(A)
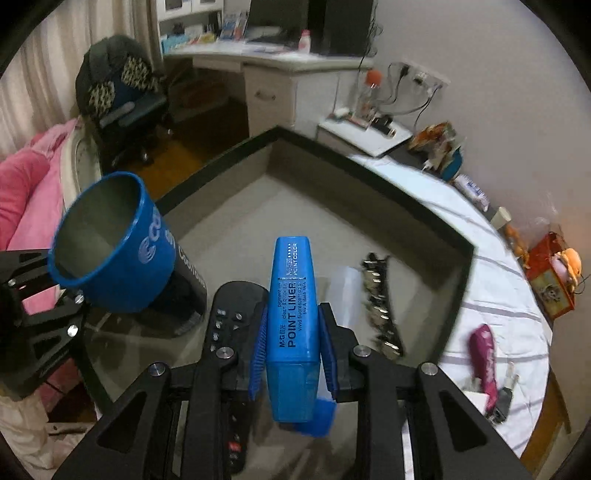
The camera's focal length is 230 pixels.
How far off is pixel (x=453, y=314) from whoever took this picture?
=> 13.0cm.
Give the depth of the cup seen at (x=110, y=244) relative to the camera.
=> It's about 10.5cm away.
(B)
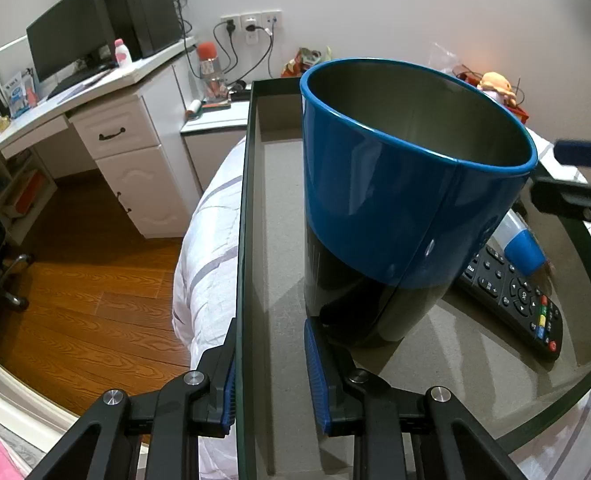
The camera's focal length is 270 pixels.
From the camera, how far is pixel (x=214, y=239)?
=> About 17.6cm.
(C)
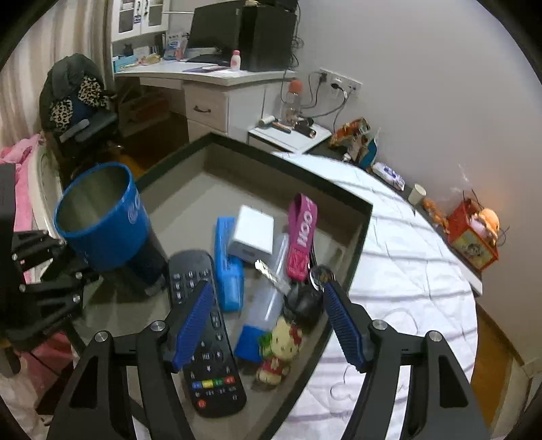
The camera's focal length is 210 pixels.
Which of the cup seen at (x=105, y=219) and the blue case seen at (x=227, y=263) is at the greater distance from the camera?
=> The blue case lies farther out.
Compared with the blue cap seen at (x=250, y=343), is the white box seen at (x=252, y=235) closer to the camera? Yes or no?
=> No
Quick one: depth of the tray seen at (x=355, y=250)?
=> Estimated at 19.2cm.
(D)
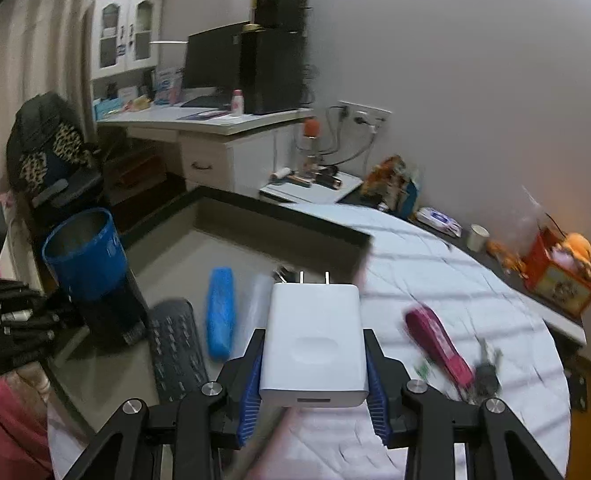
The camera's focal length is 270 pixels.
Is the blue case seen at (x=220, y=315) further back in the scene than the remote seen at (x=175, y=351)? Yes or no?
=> Yes
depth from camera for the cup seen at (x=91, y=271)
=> Approximately 14.9cm.
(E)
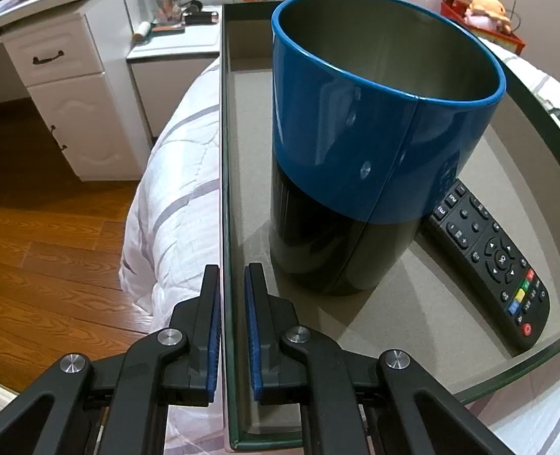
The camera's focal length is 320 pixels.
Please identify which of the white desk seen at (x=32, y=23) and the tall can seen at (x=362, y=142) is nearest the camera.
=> That's the tall can.
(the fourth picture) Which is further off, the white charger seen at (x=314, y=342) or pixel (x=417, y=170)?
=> Pixel (x=417, y=170) sits farther back.
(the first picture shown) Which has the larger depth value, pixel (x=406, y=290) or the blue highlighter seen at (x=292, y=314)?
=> Looks like pixel (x=406, y=290).
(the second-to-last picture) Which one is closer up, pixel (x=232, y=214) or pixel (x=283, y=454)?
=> Going with pixel (x=283, y=454).
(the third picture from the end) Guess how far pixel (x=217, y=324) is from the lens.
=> Maybe 15.5cm.
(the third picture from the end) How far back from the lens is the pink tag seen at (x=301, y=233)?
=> Around 20.5cm.
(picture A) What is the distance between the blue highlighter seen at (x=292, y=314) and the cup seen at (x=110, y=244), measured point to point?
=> Roughly 11.4cm.
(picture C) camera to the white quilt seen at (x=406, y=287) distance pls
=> Somewhere near 21.7cm.
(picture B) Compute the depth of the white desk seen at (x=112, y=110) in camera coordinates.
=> Somewhere near 60.5cm.
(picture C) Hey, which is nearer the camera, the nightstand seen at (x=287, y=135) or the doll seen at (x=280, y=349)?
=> Pretty sure it's the doll.
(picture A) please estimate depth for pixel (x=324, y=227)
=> 21.6cm from the camera.
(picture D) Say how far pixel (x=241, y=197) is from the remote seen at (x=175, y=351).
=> Roughly 19.5cm in a straight line.
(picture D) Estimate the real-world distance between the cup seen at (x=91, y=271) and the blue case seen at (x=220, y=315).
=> Somewhere around 11.8cm.
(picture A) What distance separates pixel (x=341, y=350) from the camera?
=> I'd estimate 8.0cm.
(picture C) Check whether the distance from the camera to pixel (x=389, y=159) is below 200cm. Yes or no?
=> Yes
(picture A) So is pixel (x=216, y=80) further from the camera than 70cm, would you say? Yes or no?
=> Yes
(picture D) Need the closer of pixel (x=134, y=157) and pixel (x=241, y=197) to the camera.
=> Should be pixel (x=241, y=197).
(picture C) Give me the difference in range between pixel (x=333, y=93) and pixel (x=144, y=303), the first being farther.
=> Approximately 72.0cm.
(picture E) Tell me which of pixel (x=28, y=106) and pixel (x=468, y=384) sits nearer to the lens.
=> Pixel (x=468, y=384), by the look of it.
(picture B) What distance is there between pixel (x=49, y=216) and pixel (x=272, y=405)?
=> roughly 202.4cm
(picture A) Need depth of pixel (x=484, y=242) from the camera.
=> Maybe 22.7cm.
